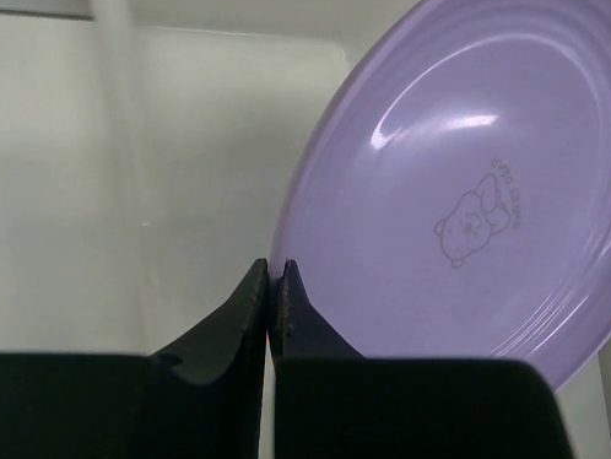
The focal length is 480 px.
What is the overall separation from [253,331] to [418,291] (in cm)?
11.0

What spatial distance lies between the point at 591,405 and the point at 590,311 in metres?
0.644

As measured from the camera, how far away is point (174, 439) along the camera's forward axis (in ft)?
0.141

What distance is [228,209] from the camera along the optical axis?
0.410 m

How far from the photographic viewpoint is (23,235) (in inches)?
12.71

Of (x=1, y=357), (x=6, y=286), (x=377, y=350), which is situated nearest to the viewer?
(x=1, y=357)

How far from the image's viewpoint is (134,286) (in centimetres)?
36.5

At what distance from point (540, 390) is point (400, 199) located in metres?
0.137

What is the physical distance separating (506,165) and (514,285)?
59 millimetres

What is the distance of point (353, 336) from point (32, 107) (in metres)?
0.286

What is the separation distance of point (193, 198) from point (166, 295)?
0.080m

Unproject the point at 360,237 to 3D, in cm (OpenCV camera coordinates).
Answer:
(1.9, 0.3, 16.6)

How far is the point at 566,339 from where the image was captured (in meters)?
0.230

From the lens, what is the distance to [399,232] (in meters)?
0.173

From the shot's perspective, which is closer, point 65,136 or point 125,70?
point 125,70

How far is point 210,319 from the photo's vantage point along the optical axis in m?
0.096

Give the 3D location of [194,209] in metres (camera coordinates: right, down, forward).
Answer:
(-0.091, -0.017, 0.392)

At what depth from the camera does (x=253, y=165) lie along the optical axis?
0.425 meters

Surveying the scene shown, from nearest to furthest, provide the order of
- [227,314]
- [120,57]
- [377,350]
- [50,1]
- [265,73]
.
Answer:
[227,314]
[377,350]
[120,57]
[50,1]
[265,73]

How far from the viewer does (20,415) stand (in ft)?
0.103

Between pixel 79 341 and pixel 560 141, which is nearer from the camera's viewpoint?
pixel 560 141

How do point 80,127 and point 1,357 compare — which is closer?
point 1,357

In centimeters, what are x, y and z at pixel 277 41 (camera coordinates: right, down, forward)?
(-2.6, -17.7, 44.5)
